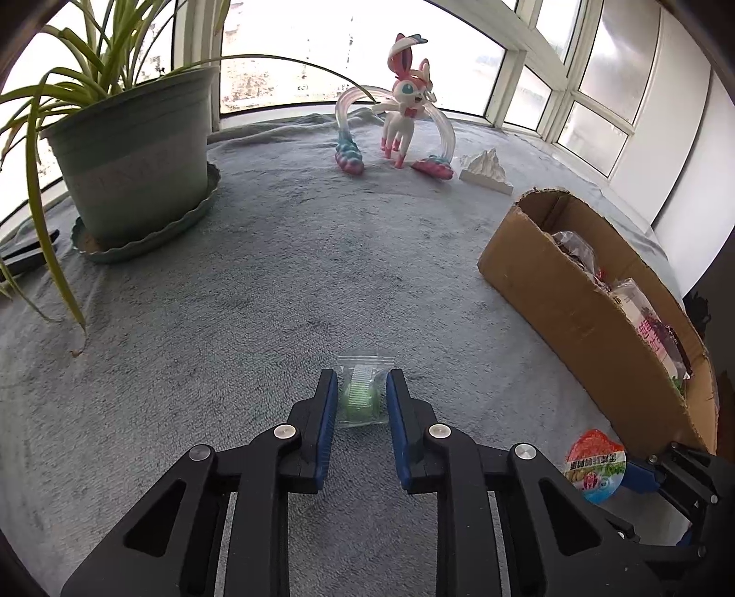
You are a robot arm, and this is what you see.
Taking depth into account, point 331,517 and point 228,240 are 178mm apart.
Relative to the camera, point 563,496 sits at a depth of 46mm.
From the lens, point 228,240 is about 179mm away.
